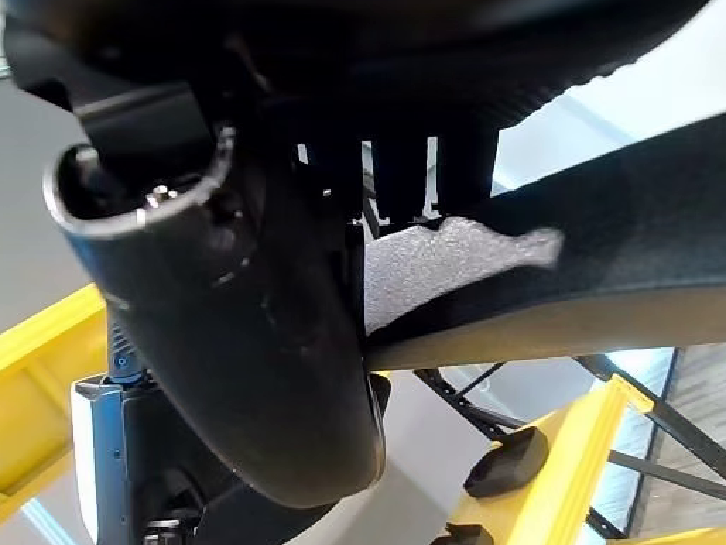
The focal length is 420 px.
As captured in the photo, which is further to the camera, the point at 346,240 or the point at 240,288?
the point at 346,240

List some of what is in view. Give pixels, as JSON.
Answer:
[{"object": "yellow shelf", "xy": [568, 476]}]

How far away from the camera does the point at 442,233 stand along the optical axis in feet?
0.303

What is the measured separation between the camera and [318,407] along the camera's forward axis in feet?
0.250

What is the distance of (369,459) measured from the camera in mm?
92

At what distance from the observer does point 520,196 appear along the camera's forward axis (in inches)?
3.42

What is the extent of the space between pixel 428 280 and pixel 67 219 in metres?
0.063

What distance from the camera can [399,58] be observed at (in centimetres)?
5.5

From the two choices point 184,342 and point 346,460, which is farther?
point 346,460

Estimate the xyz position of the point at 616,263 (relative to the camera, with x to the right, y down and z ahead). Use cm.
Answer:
(4.3, -0.2, 7.2)

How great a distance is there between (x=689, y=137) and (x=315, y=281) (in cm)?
6.8

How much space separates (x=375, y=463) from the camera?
0.094 meters

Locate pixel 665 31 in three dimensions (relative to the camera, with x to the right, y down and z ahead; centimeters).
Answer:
(3.7, -3.0, 5.4)

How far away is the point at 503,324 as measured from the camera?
0.080m

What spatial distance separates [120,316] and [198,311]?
0.013 m

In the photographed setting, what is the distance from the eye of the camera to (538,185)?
0.086m
